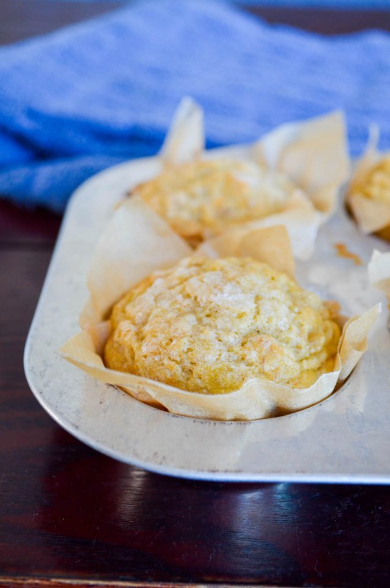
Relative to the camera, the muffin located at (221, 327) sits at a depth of 261 mm.
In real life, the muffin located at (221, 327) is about 68 mm long.
